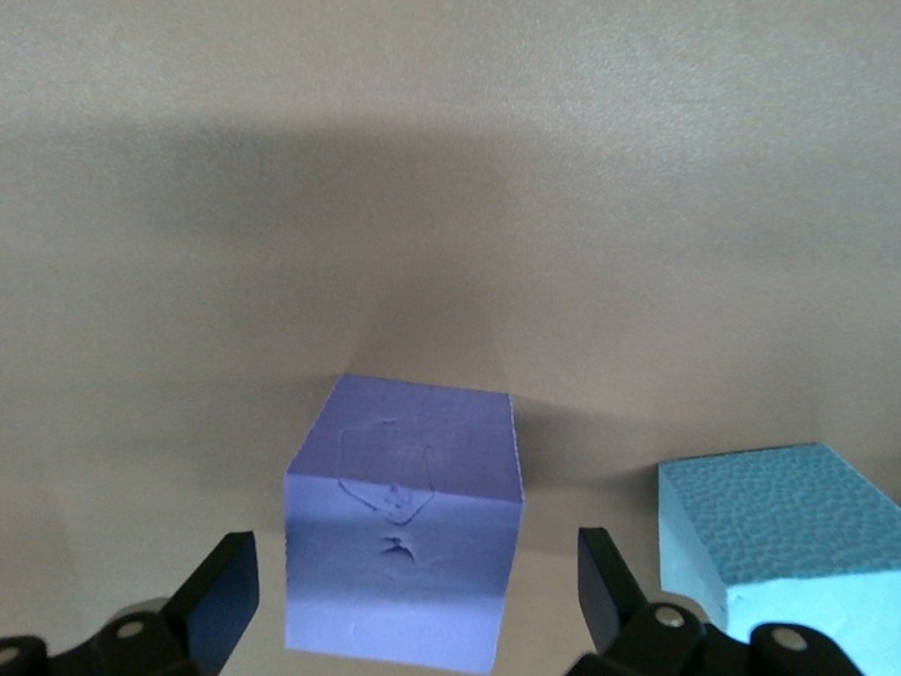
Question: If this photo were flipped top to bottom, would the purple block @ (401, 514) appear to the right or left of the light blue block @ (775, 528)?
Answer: left

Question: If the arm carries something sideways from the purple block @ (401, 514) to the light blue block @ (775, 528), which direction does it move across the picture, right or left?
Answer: right

